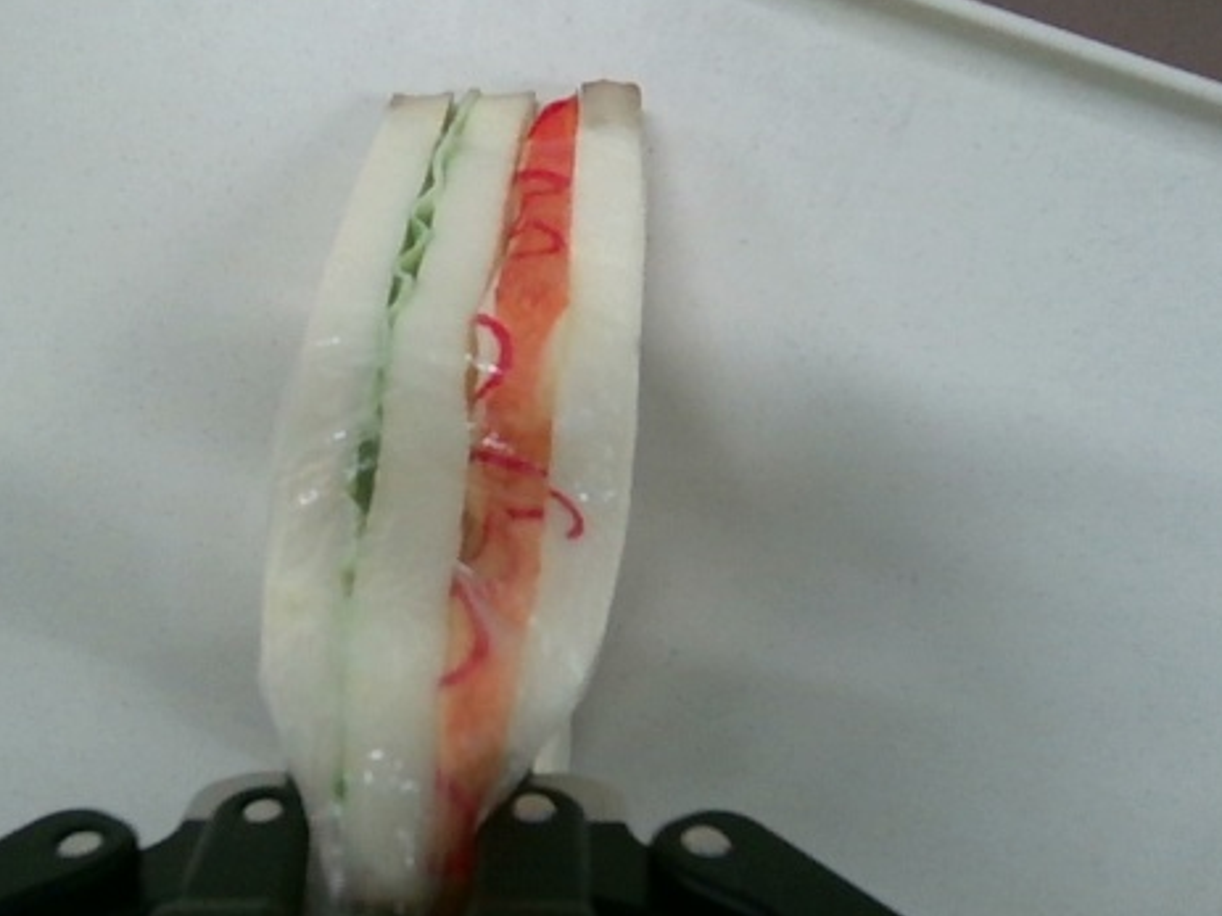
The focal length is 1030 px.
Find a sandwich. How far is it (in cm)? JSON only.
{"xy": [447, 468], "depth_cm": 13.8}
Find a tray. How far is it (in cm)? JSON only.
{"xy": [1, 333], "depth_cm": 21.4}
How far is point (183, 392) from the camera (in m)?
0.214
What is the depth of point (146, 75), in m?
0.201
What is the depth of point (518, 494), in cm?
13.7
